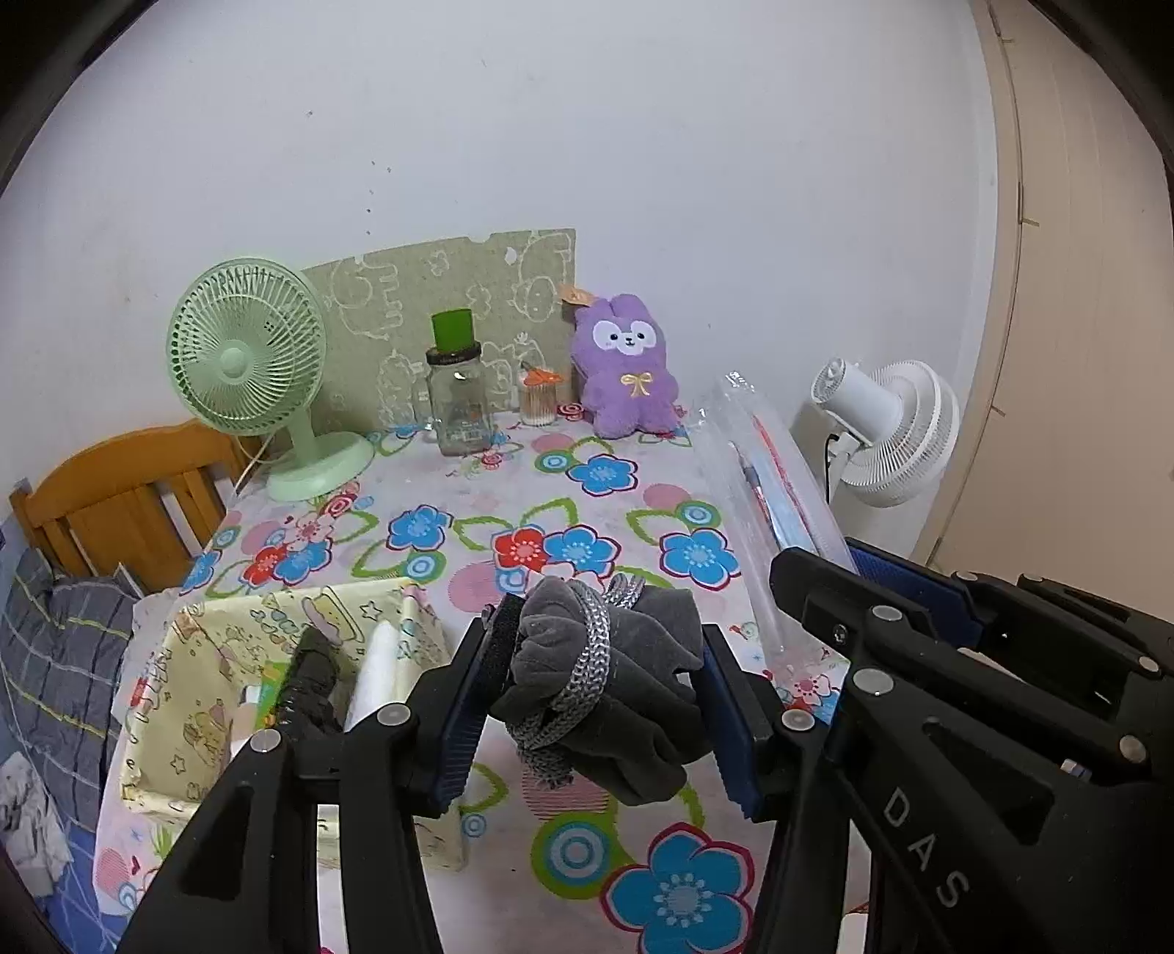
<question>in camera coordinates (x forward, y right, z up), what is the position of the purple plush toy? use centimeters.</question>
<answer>59.0, 5.0, 19.7</answer>
